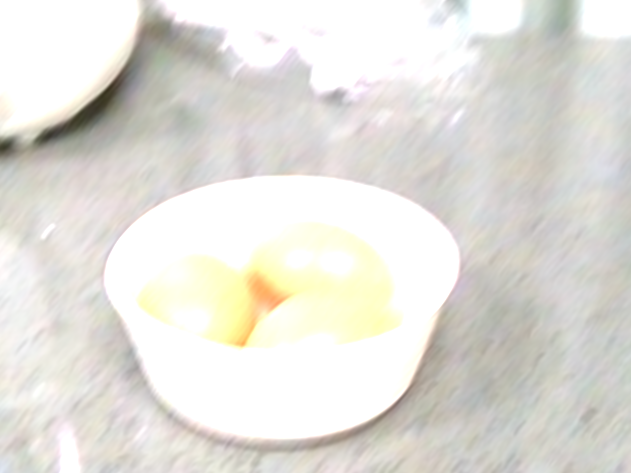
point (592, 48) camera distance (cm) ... 70
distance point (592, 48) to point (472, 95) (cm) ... 15
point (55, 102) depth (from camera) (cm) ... 50
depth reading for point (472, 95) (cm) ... 60
